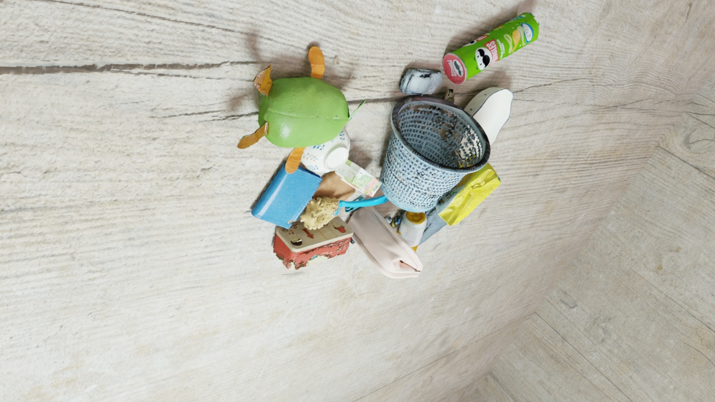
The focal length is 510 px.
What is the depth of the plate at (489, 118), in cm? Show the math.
Endpoints: (469, 101), (496, 137)
Physical size ≈ 11.6 cm
Size in the image = √((496 - 469)² + (137 - 101)²) = 45 px
Distance = focal length × physical size / size in the image = 510 × 11.6 / 45 = 131.5 cm
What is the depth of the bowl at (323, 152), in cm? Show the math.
Endpoints: (301, 164), (350, 140)
Physical size ≈ 10.8 cm
Size in the image = √((350 - 301)² + (164 - 140)²) = 55 px
Distance = focal length × physical size / size in the image = 510 × 10.8 / 55 = 100.1 cm
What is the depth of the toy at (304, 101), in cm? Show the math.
Endpoints: (238, 142), (324, 70)
Physical size ≈ 19.6 cm
Size in the image = √((324 - 238)² + (142 - 70)²) = 112 px
Distance = focal length × physical size / size in the image = 510 × 19.6 / 112 = 89.2 cm
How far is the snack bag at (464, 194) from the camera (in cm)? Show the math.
Endpoints: (441, 218), (494, 169)
Physical size ≈ 17.0 cm
Size in the image = √((494 - 441)² + (218 - 169)²) = 72 px
Distance = focal length × physical size / size in the image = 510 × 17.0 / 72 = 120.4 cm
